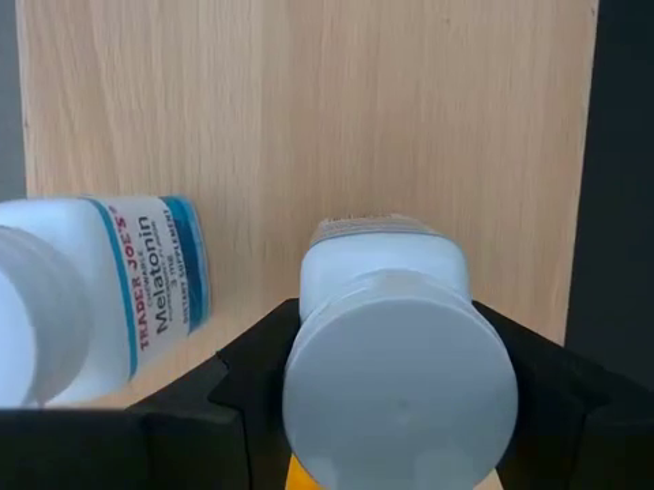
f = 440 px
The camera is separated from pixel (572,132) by 14 centimetres.
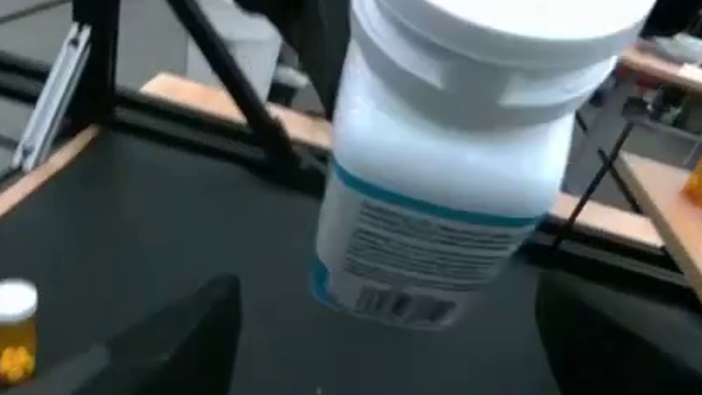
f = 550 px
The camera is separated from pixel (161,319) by 8 centimetres.
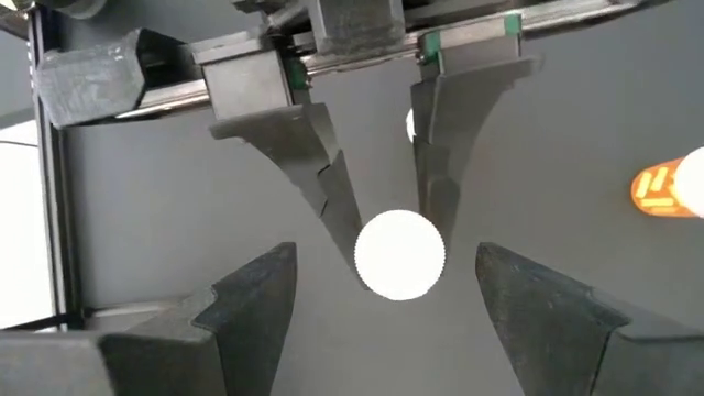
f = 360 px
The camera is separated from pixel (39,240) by 40 centimetres.
